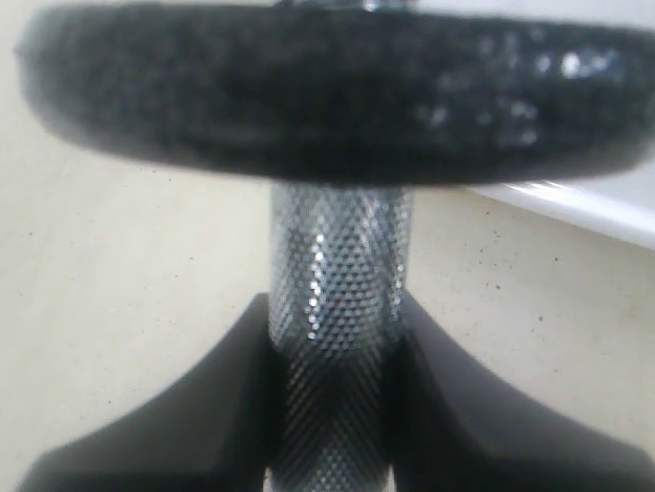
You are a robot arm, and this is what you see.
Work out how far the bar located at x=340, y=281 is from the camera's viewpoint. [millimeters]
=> 90 mm
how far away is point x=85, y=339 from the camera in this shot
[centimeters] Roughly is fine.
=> 28 cm
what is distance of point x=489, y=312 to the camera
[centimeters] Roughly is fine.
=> 22 cm
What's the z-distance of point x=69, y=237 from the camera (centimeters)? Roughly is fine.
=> 31 cm
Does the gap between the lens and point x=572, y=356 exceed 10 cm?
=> Yep
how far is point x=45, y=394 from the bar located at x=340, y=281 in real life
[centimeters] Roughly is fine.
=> 25 cm
